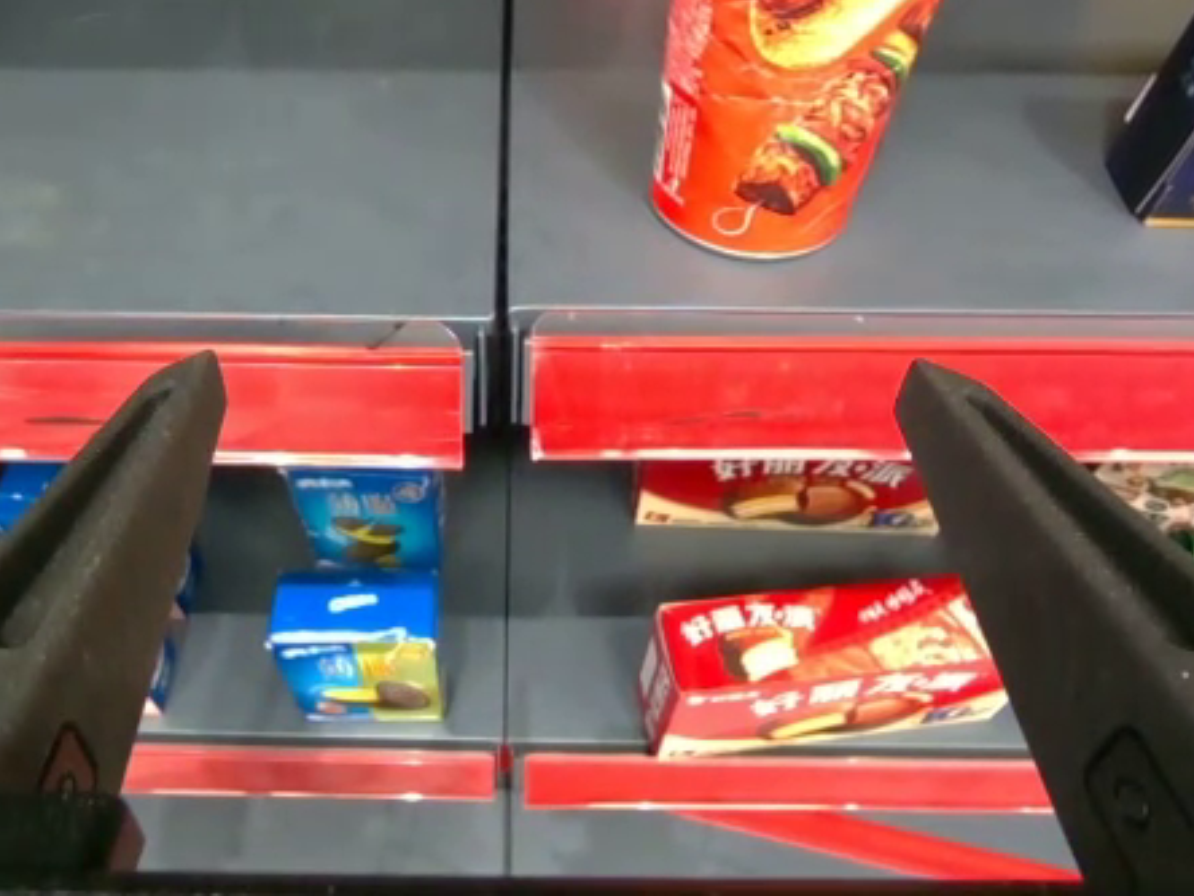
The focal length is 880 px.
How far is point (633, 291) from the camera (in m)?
0.27
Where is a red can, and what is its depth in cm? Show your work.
Location: (791, 76)
Endpoints: (661, 76), (897, 96)
Apparent span = √((897 − 661)² + (96 − 76)²) = 237 px
True span ≈ 6.5 cm
Distance = focal length × true span / apparent span = 880 × 6.5 / 237 = 24.1 cm
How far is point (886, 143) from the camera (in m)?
0.31
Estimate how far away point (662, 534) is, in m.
0.66
